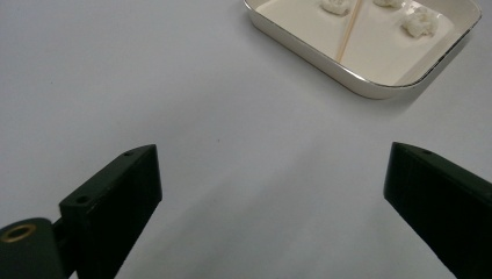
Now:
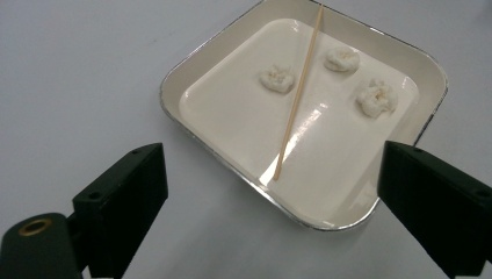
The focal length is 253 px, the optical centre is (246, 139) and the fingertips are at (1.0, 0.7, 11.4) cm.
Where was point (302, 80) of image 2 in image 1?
[355, 9]
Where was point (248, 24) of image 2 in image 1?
out of view
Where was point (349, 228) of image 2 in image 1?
[409, 86]
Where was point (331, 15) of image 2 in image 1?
out of view
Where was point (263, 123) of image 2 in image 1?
[325, 33]
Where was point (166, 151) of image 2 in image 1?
[244, 48]
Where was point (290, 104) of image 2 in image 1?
[346, 24]
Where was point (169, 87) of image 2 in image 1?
out of view
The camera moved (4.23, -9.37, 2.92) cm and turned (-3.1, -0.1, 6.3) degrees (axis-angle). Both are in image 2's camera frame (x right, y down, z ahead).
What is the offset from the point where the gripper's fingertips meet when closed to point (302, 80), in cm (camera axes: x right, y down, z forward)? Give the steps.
Match in image 1: (355, 9)
Lens distortion: small
With the camera's turn undone = (355, 9) rotated by (3.1, 0.1, -6.3) degrees = (343, -21)
Disparity in y = -21 - 80 = -101 px
Pixels from centre = -21 - 139 = -160 px
Depth = (focal length * move down - pixels from centre * move ahead) / disparity = (253 * (-9.37) - (-160) * 2.92) / (-101) = (-2370.61 - (-467.2)) / (-101) = -1903.41 / (-101) = 18.8 cm
Right of the camera = (x - centre x) * depth / focal length = (302 - 246) * 18.8 / 253 = 4.2 cm
Down from the camera = (y - centre y) * depth / focal length = (80 - 139) * 18.8 / 253 = -4.4 cm
From the fingertips = (right, down, depth) - fingertips = (4.2, -4.4, 18.8) - (1.0, 0.7, 11.4) = (3.2, -5.1, 7.4) cm
Between the fingers? no
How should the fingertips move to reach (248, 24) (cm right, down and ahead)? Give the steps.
Match in image 1: out of view, so can't triangulate
Estimated depth: about 20.4 cm
Right of the camera = (x - centre x) * depth / focal length = (248 - 246) * 20.4 / 253 = 0.2 cm
Down from the camera = (y - centre y) * depth / focal length = (24 - 139) * 20.4 / 253 = -9.3 cm
From the fingertips = (right, down, depth) - fingertips = (0.2, -9.3, 20.4) - (1.0, 0.7, 11.4) = (-0.8, -10.0, 9.0) cm
Between the fingers? no
